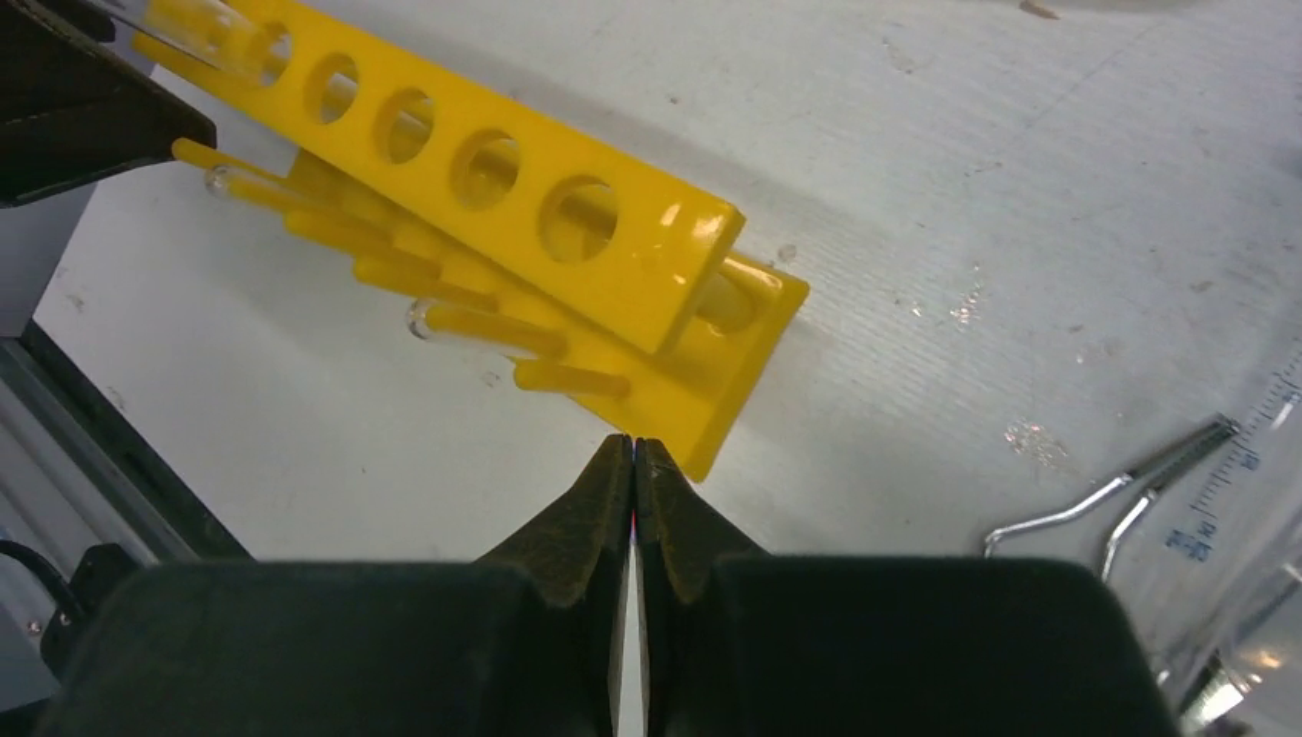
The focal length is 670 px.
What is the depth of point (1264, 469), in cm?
18.0
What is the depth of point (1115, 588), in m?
0.19
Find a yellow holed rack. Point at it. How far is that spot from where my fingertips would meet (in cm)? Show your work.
Where the fingertips would meet: pixel (632, 449), depth ≈ 14.9 cm
Yellow holed rack: pixel (667, 392), depth ≈ 22.3 cm
Ahead = object depth − fingertip depth = 22.3 − 14.9 = 7.4 cm
Right of the fingertips ≈ 1.0 cm
Down from the fingertips ≈ -1.0 cm
Total distance = √(ahead² + right² + down²) = √(7.4² + 1.0² + (-1.0)²) = 7.5 cm
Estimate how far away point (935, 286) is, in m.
0.22
